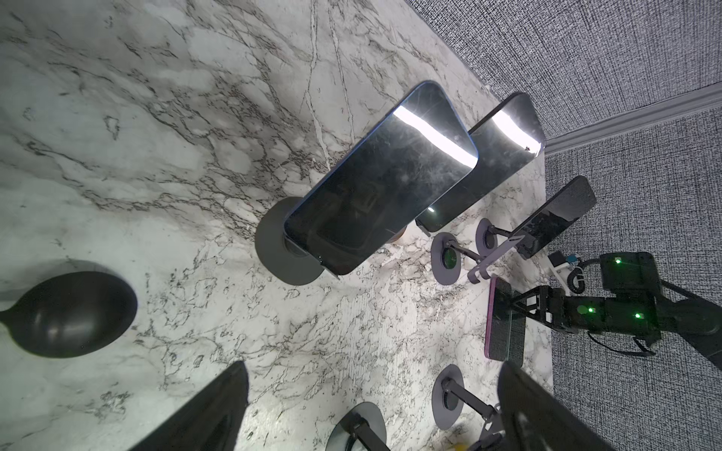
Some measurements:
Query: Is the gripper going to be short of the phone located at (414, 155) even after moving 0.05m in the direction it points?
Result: Yes
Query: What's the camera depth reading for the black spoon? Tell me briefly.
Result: Maybe 0.150m.
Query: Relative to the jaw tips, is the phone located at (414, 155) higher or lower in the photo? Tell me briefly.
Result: In the photo, the phone located at (414, 155) appears higher than the jaw tips.
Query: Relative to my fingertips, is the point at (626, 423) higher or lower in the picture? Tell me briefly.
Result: In the picture, the point at (626, 423) appears lower than the fingertips.
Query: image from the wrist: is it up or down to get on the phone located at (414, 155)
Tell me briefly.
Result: Up.
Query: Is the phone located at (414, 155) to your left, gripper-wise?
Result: No
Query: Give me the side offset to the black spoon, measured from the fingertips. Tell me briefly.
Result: Maybe 0.175m to the left.
